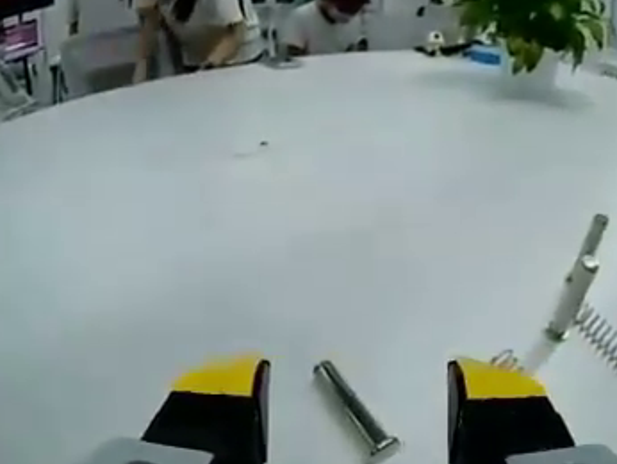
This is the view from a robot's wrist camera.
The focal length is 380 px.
Q: Where along the depth axis is the fallen pin at (353, 411), counting from the camera? A rough figure will do.
A: 166 millimeters
Q: How far away from the viewer does point (150, 272) sit? A rough figure will do.
A: 266 millimeters
Q: ok so point (70, 293) and point (298, 16), which one is further away from the camera in this shot
A: point (298, 16)
Q: Is point (214, 115) more than 420 millimeters from where the picture was taken? (Y/N)
A: Y
Q: How far is point (298, 16) from the fallen pin at (353, 411)? A rough figure will do.
A: 1848 millimeters
Q: Which of point (403, 65) or point (411, 414) is the shorter distance from the camera?
A: point (411, 414)
